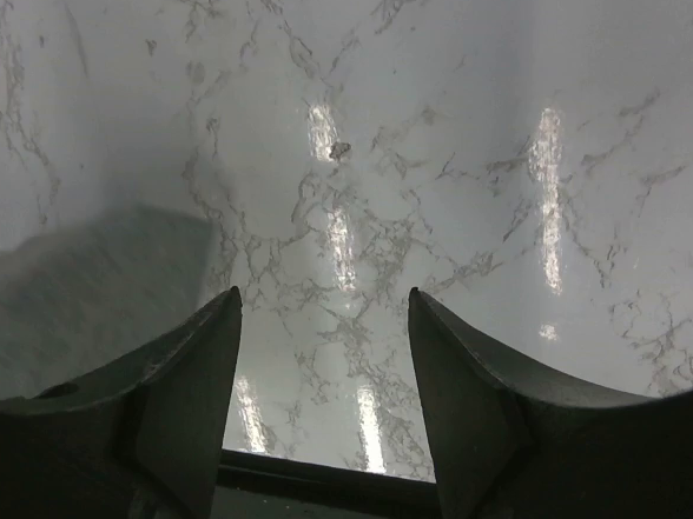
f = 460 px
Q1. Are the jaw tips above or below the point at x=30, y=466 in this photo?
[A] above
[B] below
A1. [A] above

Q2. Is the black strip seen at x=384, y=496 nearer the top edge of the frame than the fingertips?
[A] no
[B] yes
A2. [A] no

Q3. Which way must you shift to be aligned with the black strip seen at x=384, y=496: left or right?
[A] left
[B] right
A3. [B] right

